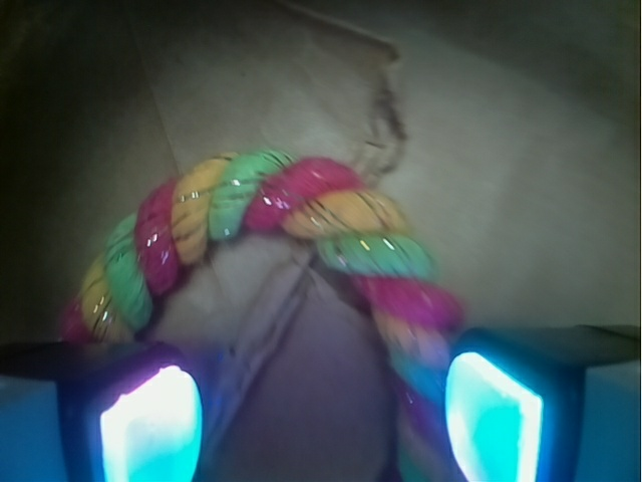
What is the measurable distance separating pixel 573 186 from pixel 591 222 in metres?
0.01

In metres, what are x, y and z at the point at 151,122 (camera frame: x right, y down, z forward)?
(-0.040, -0.032, 0.084)

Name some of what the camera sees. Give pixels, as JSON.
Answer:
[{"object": "multicolored rope", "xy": [302, 206]}]

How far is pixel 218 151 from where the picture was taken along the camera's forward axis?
8.4 centimetres

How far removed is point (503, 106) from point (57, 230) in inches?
4.66

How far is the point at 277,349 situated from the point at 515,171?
7.4 cm

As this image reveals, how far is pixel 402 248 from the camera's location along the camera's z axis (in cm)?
6.4

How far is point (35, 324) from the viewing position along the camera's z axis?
0.08 meters

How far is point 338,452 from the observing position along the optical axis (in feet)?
0.26

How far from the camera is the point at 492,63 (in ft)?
0.27

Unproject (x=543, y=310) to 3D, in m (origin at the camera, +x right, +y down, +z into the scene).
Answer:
(0.059, 0.016, 0.079)

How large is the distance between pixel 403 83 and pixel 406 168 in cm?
2.2

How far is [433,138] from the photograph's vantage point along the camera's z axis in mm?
82

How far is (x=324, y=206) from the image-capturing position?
66mm

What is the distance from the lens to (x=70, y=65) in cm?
8.4
